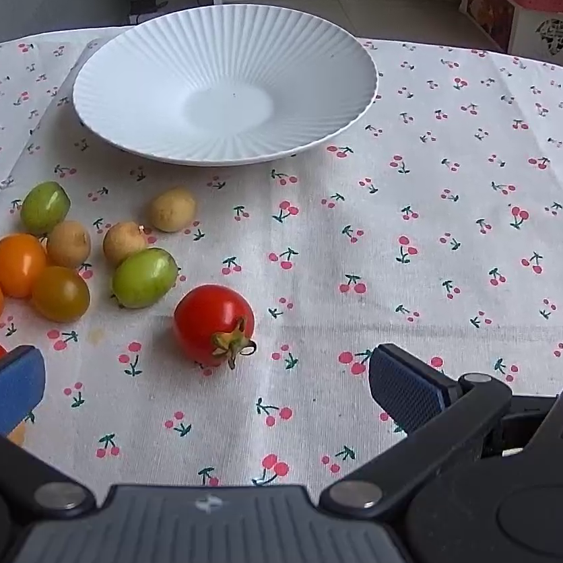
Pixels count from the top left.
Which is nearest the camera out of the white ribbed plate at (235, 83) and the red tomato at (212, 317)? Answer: The closer one is the red tomato.
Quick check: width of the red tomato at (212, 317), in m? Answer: Best guess: 0.036 m.
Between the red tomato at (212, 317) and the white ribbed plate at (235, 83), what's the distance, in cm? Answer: Best guess: 22.3 cm.
